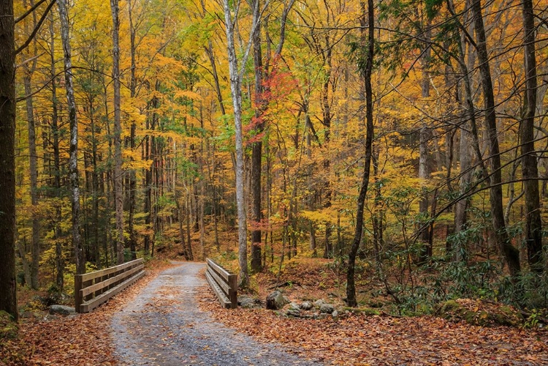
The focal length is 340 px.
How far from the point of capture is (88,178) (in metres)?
24.7

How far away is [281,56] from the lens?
14.7 metres

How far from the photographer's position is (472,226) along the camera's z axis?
933cm

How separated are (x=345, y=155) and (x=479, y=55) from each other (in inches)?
389

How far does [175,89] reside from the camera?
23547 mm

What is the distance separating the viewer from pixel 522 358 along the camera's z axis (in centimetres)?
476

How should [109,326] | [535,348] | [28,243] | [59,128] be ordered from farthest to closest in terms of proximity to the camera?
[28,243], [59,128], [109,326], [535,348]

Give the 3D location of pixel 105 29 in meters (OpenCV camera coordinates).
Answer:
(-8.69, -7.90, 17.70)

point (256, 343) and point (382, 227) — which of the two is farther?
point (382, 227)

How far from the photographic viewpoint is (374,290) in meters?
12.0

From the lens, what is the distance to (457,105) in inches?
530

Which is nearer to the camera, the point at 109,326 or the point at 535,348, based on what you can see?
the point at 535,348

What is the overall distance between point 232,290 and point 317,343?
3.59m

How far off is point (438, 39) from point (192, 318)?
316 inches

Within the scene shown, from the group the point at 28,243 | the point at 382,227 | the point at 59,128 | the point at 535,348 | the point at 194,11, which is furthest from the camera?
the point at 28,243

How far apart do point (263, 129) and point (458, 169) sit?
11.7 meters

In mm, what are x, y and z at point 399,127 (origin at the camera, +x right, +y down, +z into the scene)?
(4852, -2164, 13281)

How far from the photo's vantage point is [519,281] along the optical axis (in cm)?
745

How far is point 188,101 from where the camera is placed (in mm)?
24781

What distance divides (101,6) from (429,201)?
70.6 ft

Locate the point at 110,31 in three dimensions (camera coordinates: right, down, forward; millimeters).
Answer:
(-8897, -8220, 18688)

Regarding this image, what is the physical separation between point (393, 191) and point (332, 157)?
7.14 m

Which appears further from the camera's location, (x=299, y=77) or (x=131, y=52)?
(x=131, y=52)
